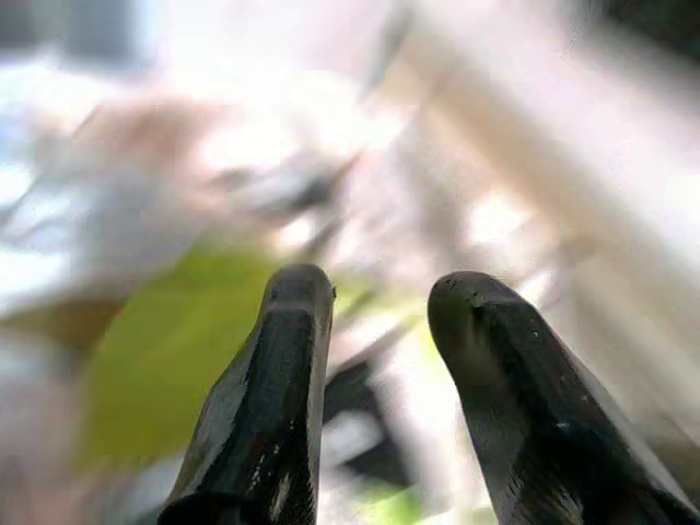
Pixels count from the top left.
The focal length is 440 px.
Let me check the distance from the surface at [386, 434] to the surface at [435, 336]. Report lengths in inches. about 3.3 in
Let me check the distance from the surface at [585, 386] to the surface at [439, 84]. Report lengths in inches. about 12.5 in
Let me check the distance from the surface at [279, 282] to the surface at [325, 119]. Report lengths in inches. about 8.4 in
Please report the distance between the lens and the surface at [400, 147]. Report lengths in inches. about 11.3 in
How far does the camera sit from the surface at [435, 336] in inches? about 3.9 in
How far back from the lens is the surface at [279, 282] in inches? about 3.5 in
